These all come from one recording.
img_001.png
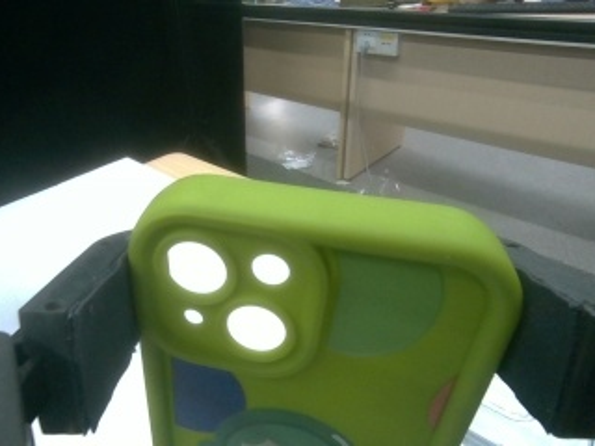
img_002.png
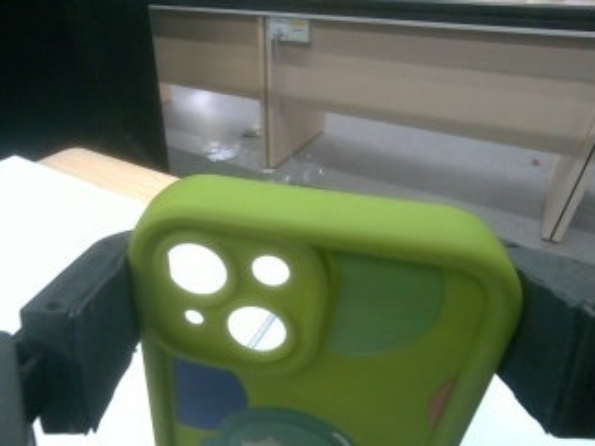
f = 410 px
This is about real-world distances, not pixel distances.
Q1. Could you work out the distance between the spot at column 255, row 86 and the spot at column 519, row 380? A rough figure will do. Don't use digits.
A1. seventy-two inches

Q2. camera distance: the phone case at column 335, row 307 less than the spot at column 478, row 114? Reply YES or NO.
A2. YES

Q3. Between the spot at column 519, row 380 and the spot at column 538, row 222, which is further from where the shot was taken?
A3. the spot at column 538, row 222

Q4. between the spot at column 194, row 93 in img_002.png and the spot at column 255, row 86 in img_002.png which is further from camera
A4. the spot at column 194, row 93 in img_002.png

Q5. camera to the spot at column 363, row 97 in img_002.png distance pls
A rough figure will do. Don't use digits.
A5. sixty-three inches

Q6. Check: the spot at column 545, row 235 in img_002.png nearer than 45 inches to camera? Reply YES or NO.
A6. NO

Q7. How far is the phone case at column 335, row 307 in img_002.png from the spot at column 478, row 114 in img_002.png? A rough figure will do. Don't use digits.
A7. sixty-one inches

